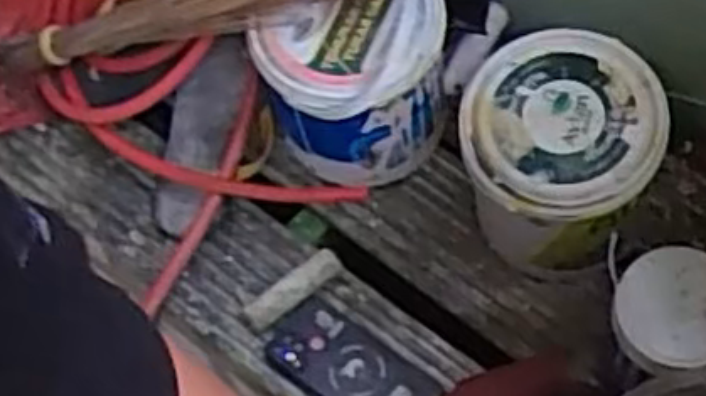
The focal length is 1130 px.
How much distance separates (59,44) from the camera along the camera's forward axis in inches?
45.14

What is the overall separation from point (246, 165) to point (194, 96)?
92 mm

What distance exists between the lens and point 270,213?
117.2cm

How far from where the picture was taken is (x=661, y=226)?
1.16 metres

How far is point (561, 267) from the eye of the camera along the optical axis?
1.11 meters

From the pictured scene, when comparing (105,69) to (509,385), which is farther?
(105,69)

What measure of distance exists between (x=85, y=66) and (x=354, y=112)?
0.33 metres

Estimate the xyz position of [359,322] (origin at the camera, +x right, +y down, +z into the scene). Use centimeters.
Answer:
(0.7, 12.2, 111.7)

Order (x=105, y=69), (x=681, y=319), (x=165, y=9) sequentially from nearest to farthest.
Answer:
1. (x=681, y=319)
2. (x=165, y=9)
3. (x=105, y=69)

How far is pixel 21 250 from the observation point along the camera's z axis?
0.35 m

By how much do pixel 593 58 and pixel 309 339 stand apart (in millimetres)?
378

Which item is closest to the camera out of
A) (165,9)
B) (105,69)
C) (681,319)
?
(681,319)

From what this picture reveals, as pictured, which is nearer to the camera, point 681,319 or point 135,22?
point 681,319

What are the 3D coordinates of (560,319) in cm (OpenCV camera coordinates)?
(20.6, 12.1, 111.5)

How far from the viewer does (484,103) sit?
994 millimetres

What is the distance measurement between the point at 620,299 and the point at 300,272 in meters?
0.32

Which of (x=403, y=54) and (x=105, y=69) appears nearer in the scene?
(x=403, y=54)

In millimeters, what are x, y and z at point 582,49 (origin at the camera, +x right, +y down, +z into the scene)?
(206, -134, 1006)

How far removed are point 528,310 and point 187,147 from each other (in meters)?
0.38

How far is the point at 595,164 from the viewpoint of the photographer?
96.3 centimetres

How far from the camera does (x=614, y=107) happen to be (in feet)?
3.20

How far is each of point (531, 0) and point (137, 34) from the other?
39.5 centimetres

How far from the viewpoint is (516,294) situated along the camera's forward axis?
1127 mm
